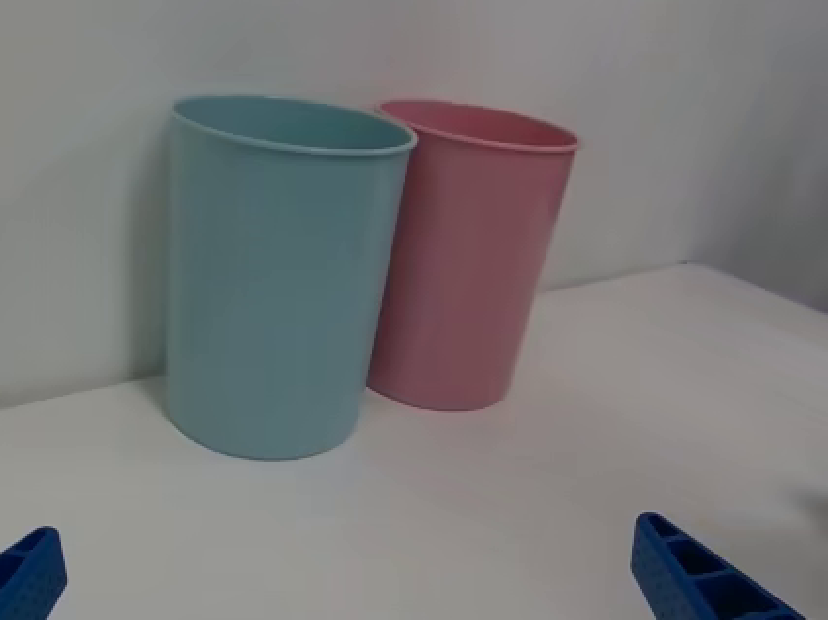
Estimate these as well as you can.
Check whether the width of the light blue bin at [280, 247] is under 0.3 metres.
yes

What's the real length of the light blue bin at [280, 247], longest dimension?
0.267 metres

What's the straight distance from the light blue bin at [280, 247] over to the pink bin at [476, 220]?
0.164 metres

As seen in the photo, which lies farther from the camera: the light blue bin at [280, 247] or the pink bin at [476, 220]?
the pink bin

